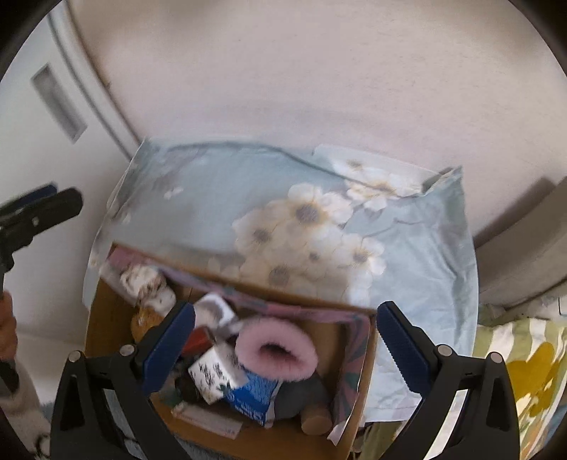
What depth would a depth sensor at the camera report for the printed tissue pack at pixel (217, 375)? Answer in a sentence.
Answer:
Looking through the camera, the printed tissue pack at pixel (217, 375) is about 0.166 m away.
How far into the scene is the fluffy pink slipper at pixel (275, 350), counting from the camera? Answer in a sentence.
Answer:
From the viewpoint of this photo, the fluffy pink slipper at pixel (275, 350) is 0.172 m away.
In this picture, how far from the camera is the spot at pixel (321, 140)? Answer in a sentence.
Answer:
From the lens, the spot at pixel (321, 140) is about 0.328 m away.
